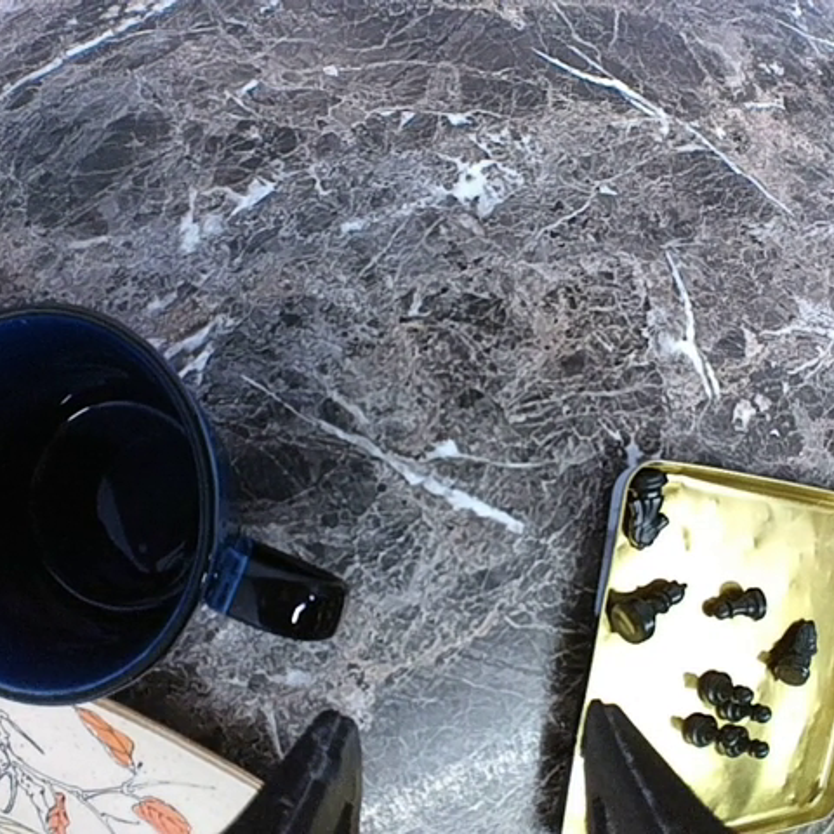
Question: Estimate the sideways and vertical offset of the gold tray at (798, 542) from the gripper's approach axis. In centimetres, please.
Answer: Right by 16.4 cm, then down by 7.2 cm

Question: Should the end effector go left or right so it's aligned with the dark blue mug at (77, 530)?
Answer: Left

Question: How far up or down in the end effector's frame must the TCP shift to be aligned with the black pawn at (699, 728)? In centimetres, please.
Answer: Down by 12.6 cm

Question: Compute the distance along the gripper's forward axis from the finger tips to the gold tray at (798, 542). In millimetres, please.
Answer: 148 mm

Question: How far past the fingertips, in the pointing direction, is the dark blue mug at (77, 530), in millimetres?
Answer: 81 mm

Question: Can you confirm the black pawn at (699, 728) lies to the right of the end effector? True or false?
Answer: True

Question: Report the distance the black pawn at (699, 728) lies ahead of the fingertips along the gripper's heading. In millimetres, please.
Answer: 86 mm

